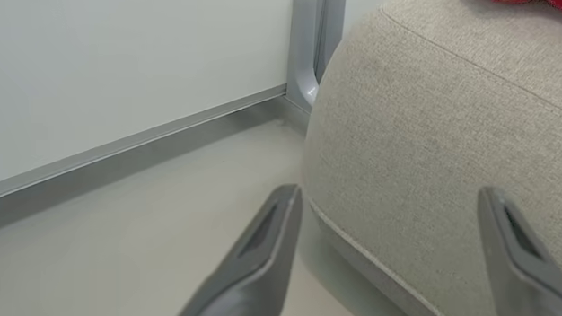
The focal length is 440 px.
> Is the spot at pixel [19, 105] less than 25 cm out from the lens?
no
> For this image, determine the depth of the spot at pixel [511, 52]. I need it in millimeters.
296 mm
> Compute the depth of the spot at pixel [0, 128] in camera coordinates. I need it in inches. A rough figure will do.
19 in
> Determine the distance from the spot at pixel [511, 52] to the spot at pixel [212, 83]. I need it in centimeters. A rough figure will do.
43 cm
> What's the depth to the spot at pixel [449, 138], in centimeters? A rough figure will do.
31 cm
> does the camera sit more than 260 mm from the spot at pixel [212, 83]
yes
